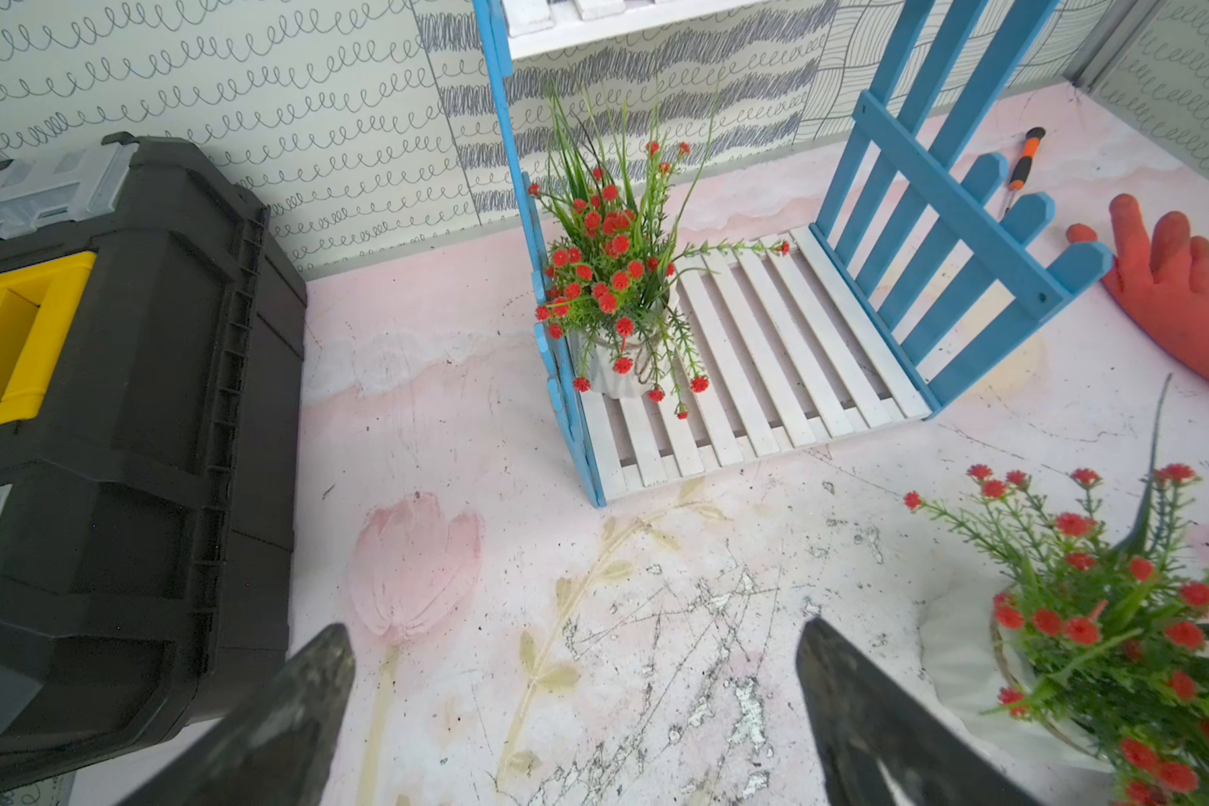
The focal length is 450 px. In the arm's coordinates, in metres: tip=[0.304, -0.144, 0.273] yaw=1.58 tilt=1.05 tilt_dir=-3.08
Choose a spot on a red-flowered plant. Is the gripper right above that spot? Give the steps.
Red-flowered plant: pixel (1101, 608)
Going straight down, the gripper lands at: (612, 691)
Error right in the picture ≈ 0.197 m
Error up in the picture ≈ 0.020 m
Picture right, in the arm's axes = (cos(yaw), sin(yaw)) = (cos(1.58), sin(1.58)) = (-0.009, 1.000)
Picture up, in the arm's axes = (-sin(yaw), cos(yaw)) = (-1.000, -0.009)
Move = error right × picture right + error up × picture up = 0.197 × (-0.009, 1.000) + 0.020 × (-1.000, -0.009) = (-0.022, 0.197) m
Goal = tip + move = (0.304, -0.144) + (-0.022, 0.197) = (0.282, 0.053) m
Length of the move = √((-0.022)² + 0.197²) = 0.198 m
Lined up (within 0.02 m)? 0.198 ≥ 0.02, so no
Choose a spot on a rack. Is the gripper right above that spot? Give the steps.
Rack: pixel (801, 348)
Going straight down, the gripper lands at: (612, 691)
Error right in the picture ≈ 0.176 m
Error up in the picture ≈ 0.236 m
Picture right, in the arm's axes = (cos(yaw), sin(yaw)) = (cos(1.58), sin(1.58)) = (-0.009, 1.000)
Picture up, in the arm's axes = (-sin(yaw), cos(yaw)) = (-1.000, -0.009)
Move = error right × picture right + error up × picture up = 0.176 × (-0.009, 1.000) + 0.236 × (-1.000, -0.009) = (-0.238, 0.174) m
Goal = tip + move = (0.304, -0.144) + (-0.238, 0.174) = (0.066, 0.030) m
Length of the move = √((-0.238)² + 0.174²) = 0.295 m
Lined up (within 0.02 m)? 0.295 ≥ 0.02, so no
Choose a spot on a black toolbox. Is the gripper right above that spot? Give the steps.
Black toolbox: pixel (116, 508)
Going straight down, the gripper lands at: (612, 691)
Error right in the picture ≈ -0.250 m
Error up in the picture ≈ 0.071 m
Picture right, in the arm's axes = (cos(yaw), sin(yaw)) = (cos(1.58), sin(1.58)) = (-0.009, 1.000)
Picture up, in the arm's axes = (-sin(yaw), cos(yaw)) = (-1.000, -0.009)
Move = error right × picture right + error up × picture up = -0.250 × (-0.009, 1.000) + 0.071 × (-1.000, -0.009) = (-0.069, -0.251) m
Goal = tip + move = (0.304, -0.144) + (-0.069, -0.251) = (0.235, -0.395) m
Length of the move = √((-0.069)² + (-0.251)²) = 0.260 m
Lined up (within 0.02 m)? 0.260 ≥ 0.02, so no
